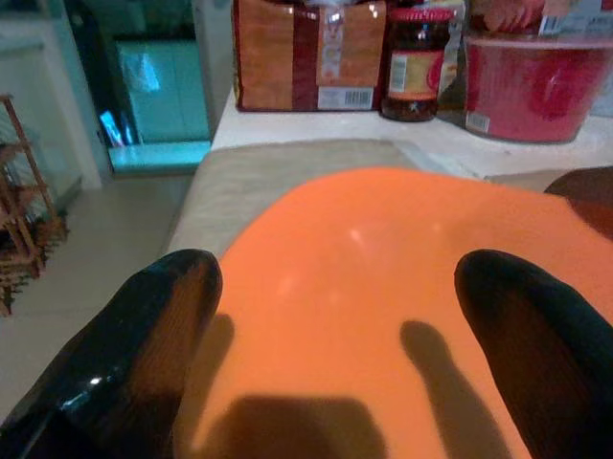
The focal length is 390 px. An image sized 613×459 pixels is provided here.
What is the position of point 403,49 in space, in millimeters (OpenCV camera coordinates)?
(99, -184, 398)

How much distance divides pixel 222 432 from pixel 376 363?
0.179ft

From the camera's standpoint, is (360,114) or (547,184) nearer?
(547,184)

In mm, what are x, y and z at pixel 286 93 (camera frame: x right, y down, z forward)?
(-24, -159, 457)

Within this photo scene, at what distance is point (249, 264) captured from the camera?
0.570ft

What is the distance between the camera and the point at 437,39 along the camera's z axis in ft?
1.28

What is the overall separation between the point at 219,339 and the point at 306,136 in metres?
0.29

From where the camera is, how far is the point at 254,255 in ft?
0.59

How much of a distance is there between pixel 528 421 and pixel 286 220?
148mm

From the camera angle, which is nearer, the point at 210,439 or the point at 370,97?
the point at 210,439

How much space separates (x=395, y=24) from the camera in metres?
0.40

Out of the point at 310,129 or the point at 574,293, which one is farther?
the point at 310,129

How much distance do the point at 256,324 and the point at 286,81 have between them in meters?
0.37

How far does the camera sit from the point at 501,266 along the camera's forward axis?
87 mm

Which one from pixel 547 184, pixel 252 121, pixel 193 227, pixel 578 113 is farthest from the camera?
pixel 252 121

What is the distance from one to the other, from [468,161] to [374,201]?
0.485 feet

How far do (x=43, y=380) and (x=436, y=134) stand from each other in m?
0.40

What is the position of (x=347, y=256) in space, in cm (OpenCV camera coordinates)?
(1.9, 1.4, 18.3)

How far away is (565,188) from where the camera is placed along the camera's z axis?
0.27 meters

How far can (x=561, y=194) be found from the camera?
25.7cm

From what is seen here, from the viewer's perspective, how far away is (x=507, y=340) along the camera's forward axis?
0.08m

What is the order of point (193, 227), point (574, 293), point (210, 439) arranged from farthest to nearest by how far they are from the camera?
point (193, 227), point (210, 439), point (574, 293)

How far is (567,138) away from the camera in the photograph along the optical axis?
14.23 inches
